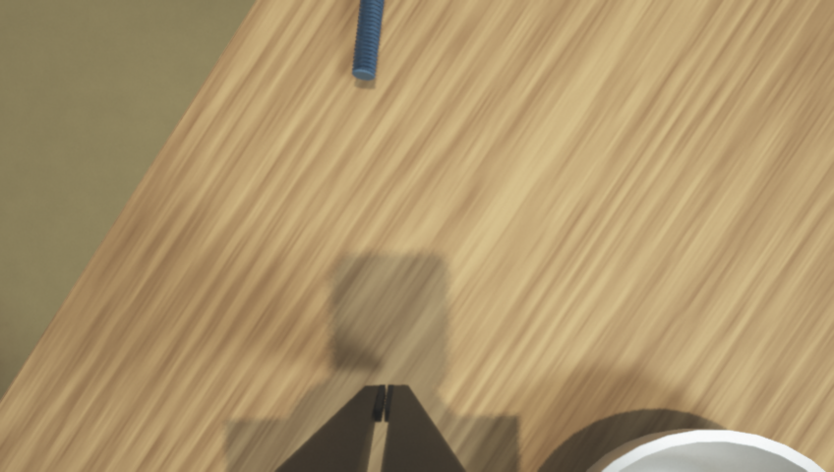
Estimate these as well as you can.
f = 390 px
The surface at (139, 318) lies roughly 9.1 centimetres from the fingertips.
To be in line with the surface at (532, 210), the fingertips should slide 5.0 centimetres to the right.
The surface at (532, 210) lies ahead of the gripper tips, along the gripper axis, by 1.3 centimetres.
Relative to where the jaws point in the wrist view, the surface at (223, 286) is 3.1 centimetres up.
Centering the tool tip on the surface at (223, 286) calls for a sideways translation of 5.8 centimetres to the left.
